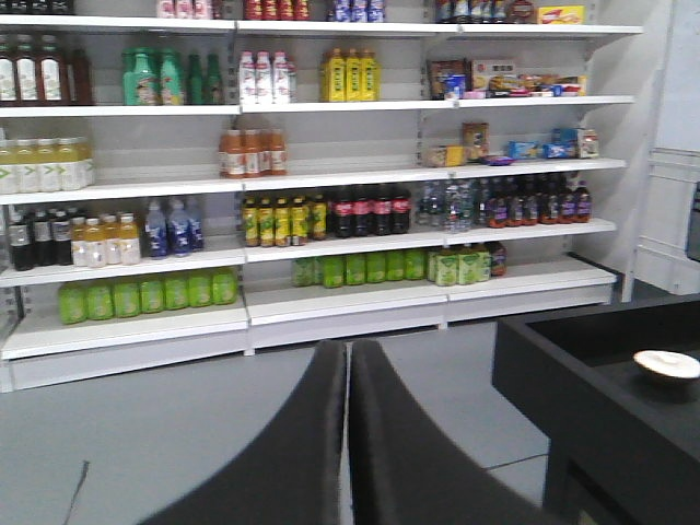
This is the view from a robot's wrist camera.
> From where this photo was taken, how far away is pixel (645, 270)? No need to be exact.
About 248 centimetres.
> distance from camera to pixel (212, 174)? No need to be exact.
Looks like 242 centimetres.
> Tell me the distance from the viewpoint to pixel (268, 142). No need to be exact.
About 231 centimetres.
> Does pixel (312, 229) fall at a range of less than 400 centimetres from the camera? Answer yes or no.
yes
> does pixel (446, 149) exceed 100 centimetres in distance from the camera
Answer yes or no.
yes
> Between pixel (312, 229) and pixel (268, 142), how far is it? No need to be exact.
It's about 42 centimetres.
